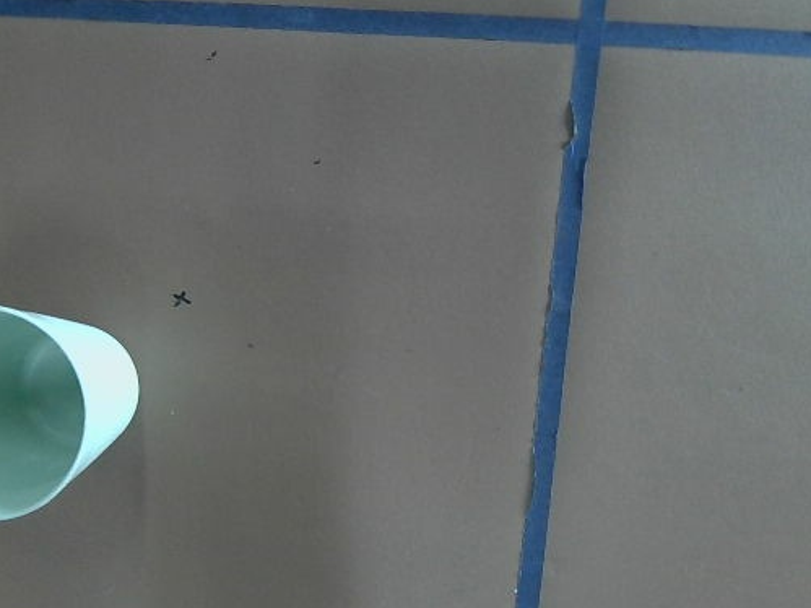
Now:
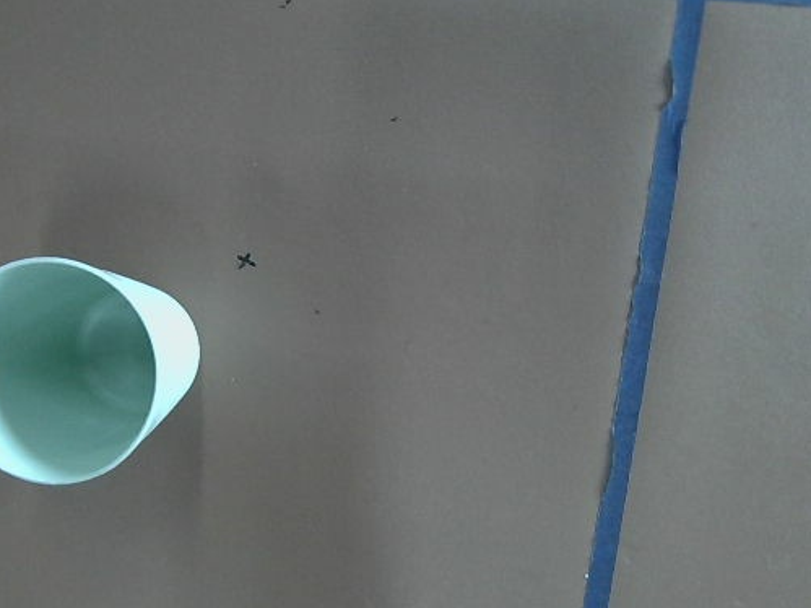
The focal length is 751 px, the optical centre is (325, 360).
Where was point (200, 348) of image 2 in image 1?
[139, 384]
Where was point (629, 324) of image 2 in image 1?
[544, 349]
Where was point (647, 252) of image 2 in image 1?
[558, 281]
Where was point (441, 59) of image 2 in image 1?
[359, 105]
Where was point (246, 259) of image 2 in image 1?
[181, 297]
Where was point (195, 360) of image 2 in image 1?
[134, 395]
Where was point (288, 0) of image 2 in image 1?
[213, 53]
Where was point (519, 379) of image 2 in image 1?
[444, 404]
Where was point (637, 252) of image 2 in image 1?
[549, 282]
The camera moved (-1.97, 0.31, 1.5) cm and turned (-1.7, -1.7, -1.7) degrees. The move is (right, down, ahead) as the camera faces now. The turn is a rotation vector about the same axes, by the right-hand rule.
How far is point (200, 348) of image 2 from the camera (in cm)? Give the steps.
In image 1: (139, 384)
Lens distortion: small
Corrected for the turn = (139, 384) rotated by (1.7, 1.7, 1.7) degrees = (162, 356)
Disparity in x = 162 - 200 = -38 px
Pixels from centre = 162 - 325 = -163 px
Depth = (focal length × move right - pixels from centre × move ahead) / disparity = (751 × (-1.97) - (-163) × 1.5) / (-38) = (-1479.47 - (-244.5)) / (-38) = -1234.97 / (-38) = 32.5 cm
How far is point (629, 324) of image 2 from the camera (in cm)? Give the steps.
In image 1: (544, 349)
Lens distortion: small
Corrected for the turn = (544, 349) rotated by (1.7, 1.7, 1.7) degrees = (569, 333)
Disparity in x = 569 - 629 = -60 px
Pixels from centre = 569 - 325 = 244 px
Depth = (focal length × move right - pixels from centre × move ahead) / disparity = (751 × (-1.97) - 244 × 1.5) / (-60) = (-1479.47 - 366) / (-60) = -1845.47 / (-60) = 30.8 cm
